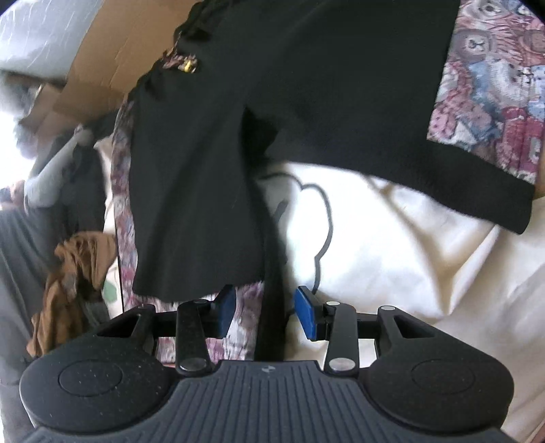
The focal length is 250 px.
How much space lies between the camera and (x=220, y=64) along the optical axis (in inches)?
9.95

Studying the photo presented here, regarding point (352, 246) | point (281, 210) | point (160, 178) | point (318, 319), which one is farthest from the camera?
point (160, 178)

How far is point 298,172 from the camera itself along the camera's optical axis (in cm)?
17.9

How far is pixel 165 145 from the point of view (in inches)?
11.53

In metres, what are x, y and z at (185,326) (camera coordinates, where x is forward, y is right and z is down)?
(0.074, -0.028, 0.030)

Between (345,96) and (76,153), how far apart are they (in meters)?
0.59

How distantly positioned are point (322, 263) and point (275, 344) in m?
0.07

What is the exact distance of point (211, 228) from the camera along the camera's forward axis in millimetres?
214

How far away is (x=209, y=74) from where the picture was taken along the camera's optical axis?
0.865ft

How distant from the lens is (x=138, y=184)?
337mm

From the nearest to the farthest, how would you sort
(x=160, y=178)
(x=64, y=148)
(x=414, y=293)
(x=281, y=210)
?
1. (x=414, y=293)
2. (x=281, y=210)
3. (x=160, y=178)
4. (x=64, y=148)

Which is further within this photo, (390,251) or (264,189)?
(264,189)

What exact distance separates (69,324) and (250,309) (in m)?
0.43

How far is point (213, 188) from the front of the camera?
21.9 cm

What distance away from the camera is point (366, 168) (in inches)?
5.83

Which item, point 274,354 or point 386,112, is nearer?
point 386,112

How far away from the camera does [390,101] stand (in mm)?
138

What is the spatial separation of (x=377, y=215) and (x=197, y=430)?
140mm

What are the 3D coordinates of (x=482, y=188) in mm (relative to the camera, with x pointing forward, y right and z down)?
(103, 117, -24)

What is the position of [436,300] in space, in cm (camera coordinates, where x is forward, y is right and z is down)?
(11.5, 9.1, 3.7)

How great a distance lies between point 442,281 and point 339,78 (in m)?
0.16

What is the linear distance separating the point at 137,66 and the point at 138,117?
264mm
